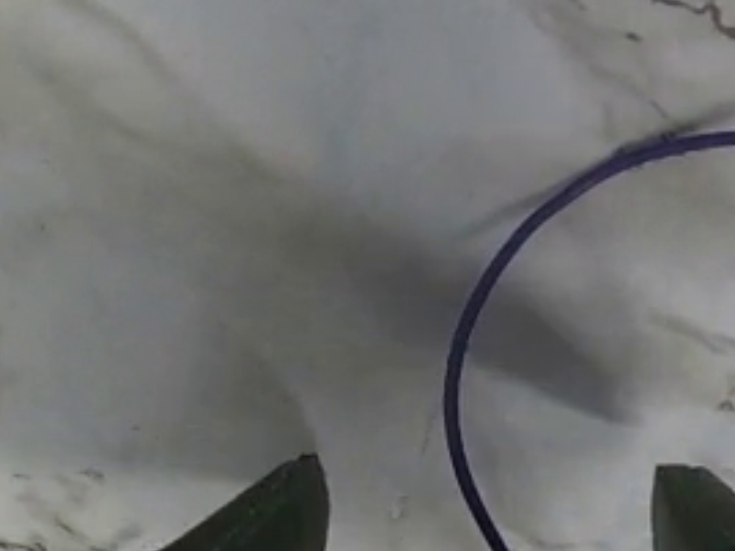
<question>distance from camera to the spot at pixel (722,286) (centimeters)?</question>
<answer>Close to 14.6 cm.</answer>
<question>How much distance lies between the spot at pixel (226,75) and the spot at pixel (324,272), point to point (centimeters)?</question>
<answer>The distance is about 2.8 cm.</answer>
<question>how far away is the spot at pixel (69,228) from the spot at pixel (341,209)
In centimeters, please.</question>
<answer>Estimated: 3.2 cm.</answer>
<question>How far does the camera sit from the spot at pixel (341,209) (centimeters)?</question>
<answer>Roughly 13.7 cm.</answer>
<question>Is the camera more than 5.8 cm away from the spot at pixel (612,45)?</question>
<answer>yep</answer>
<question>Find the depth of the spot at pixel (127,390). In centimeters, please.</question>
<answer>That's 14.7 cm.</answer>
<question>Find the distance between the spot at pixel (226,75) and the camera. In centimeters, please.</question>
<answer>I'd estimate 12.8 cm.</answer>
